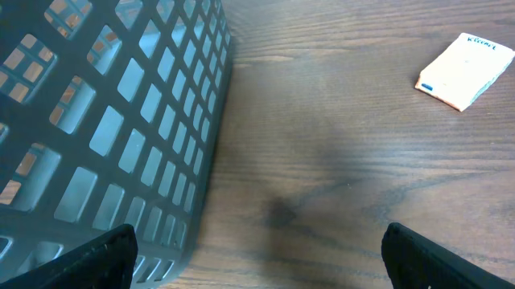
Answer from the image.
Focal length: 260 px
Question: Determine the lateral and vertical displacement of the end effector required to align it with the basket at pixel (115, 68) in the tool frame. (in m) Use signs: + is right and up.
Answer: [-0.075, 0.048]

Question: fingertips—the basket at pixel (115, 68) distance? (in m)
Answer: 0.113

